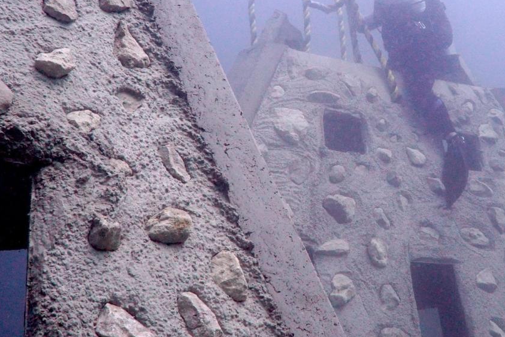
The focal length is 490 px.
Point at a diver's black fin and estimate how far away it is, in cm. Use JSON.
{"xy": [454, 168], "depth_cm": 336.2}
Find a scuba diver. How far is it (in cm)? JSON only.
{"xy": [416, 54], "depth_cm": 392.4}
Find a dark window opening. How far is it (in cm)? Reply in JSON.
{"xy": [441, 315], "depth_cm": 319.2}
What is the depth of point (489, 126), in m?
3.99
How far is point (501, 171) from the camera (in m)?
3.78
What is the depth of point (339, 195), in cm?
302.5
